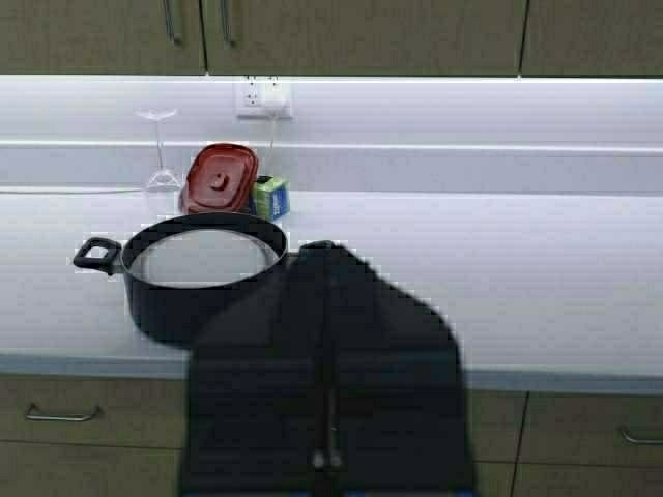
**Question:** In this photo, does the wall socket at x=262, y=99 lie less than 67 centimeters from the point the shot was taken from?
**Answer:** no

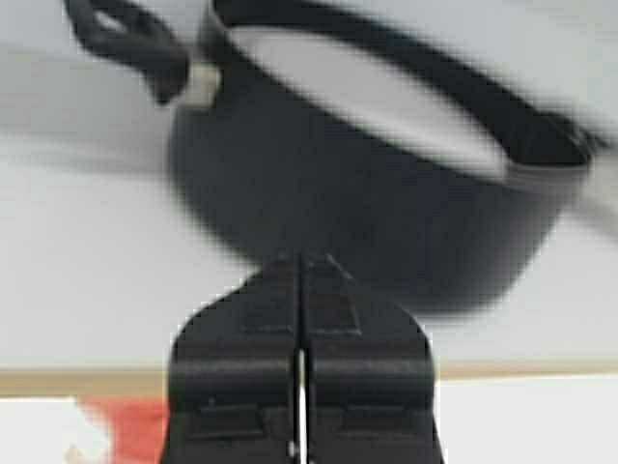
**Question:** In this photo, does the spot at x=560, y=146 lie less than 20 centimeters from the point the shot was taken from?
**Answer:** no

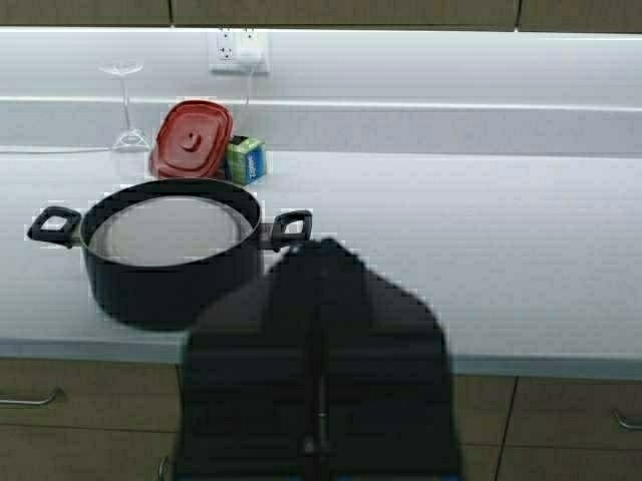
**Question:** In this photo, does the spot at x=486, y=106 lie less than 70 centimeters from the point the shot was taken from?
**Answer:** no

